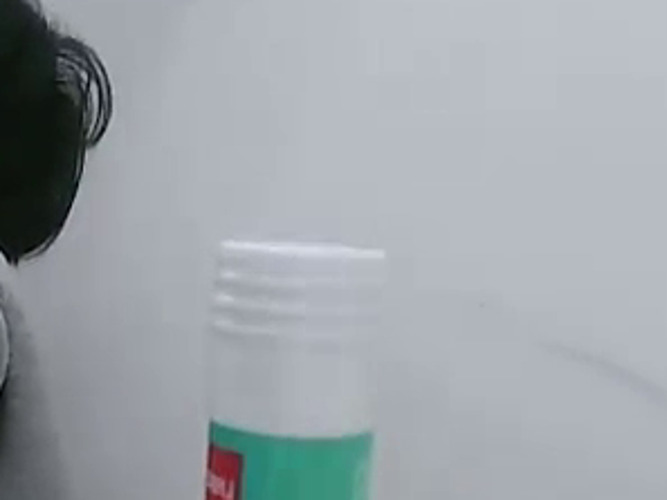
Find out if the spot at pixel (627, 14) is farther than 2 m from the camera -> no
How far would I have to move to get from the spot at pixel (582, 326) to the spot at pixel (627, 14) in a straight line? In metres, please. Leave out the unit. -> 0.239
Does the spot at pixel (582, 326) lie beyond 0.44 m of the camera? -> yes
Tell me the distance between the spot at pixel (618, 75) and the spot at pixel (526, 279). In metres, please. Leave out the unit. -> 0.169
Estimate how far from the lens the spot at pixel (526, 279) is. In metres, please. Leave out the unit. -> 0.821
How far does the camera sit from the spot at pixel (618, 75)? In metres, please. Leave out the unit. -> 0.800
